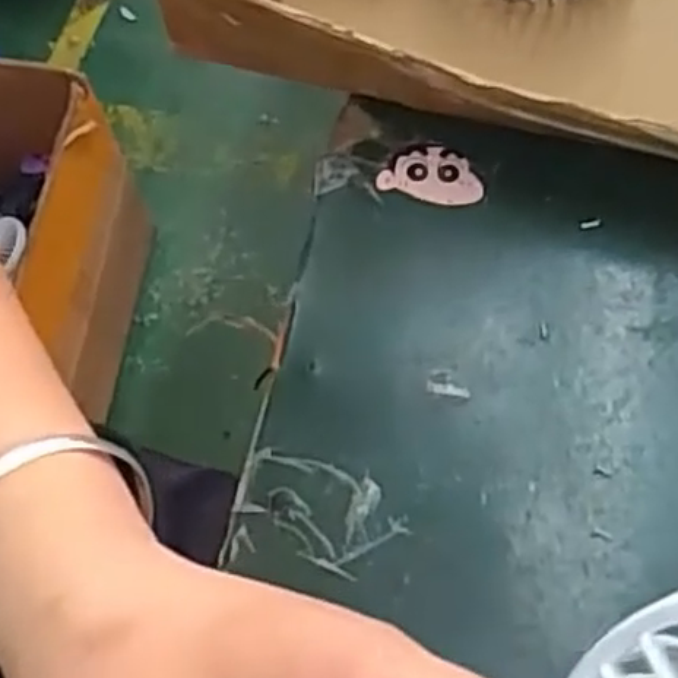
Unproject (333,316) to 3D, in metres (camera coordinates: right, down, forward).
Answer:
(-0.002, -0.008, 0.343)

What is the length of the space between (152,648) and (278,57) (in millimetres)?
241

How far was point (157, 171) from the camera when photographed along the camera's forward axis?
1.295 meters

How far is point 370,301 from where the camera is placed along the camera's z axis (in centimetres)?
34.4

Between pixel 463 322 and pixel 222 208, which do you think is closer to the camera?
pixel 463 322

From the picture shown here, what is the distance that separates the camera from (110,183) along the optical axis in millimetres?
1025

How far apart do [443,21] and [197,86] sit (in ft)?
3.180

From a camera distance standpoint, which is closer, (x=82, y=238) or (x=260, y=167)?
(x=82, y=238)

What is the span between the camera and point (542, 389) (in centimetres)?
32.8

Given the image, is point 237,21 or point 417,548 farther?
point 237,21

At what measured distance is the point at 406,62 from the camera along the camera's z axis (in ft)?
1.096

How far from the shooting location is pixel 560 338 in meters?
0.333

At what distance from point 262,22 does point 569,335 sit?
16.2 centimetres

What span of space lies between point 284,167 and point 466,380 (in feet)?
3.148

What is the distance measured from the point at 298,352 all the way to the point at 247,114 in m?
1.006

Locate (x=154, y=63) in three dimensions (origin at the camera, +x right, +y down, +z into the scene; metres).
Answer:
(-0.259, -0.386, 1.348)

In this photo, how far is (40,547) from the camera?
24.0 cm

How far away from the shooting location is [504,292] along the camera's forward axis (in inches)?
13.44

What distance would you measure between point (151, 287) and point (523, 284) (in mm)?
905

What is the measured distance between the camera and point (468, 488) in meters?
0.313

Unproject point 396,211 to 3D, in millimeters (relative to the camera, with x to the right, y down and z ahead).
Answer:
(22, -49, 365)

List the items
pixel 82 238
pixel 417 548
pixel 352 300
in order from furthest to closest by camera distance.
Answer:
1. pixel 82 238
2. pixel 352 300
3. pixel 417 548

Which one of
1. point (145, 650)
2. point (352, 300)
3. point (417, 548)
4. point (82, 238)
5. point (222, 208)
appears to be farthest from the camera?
point (222, 208)
